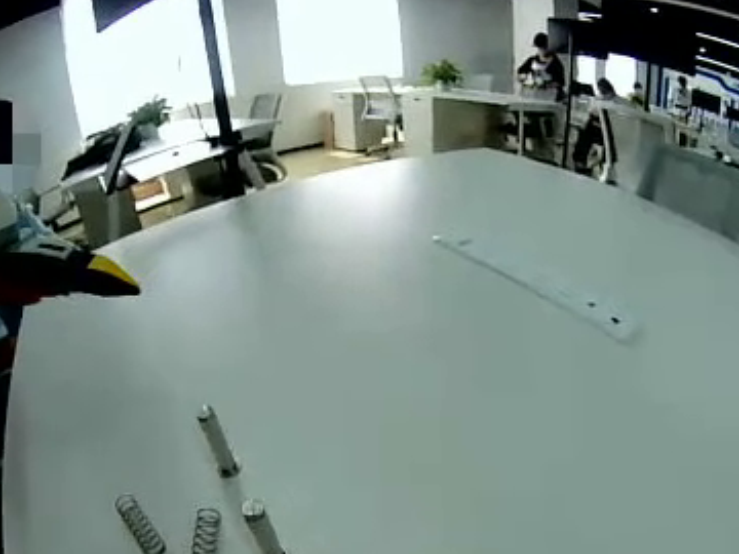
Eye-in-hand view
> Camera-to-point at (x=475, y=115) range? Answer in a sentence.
The distance from the camera to the point at (x=475, y=115) is 3.95m.
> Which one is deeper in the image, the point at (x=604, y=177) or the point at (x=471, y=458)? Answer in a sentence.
Between the point at (x=604, y=177) and the point at (x=471, y=458), the one that lies farther from the camera is the point at (x=604, y=177).
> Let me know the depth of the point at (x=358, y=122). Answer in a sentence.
The point at (x=358, y=122) is at a depth of 4.46m.
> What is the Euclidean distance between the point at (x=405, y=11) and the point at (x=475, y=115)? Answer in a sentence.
Going straight from the point at (x=405, y=11) to the point at (x=475, y=115) covers 1.83m.
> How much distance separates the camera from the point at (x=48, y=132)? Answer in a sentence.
The point at (x=48, y=132) sits 3.09m from the camera.
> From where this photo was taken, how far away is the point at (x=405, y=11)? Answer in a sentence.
From where the picture was taken, the point at (x=405, y=11) is about 4.53m away.
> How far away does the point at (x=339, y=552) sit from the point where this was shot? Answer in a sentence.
In camera coordinates, the point at (x=339, y=552) has a depth of 0.21m.
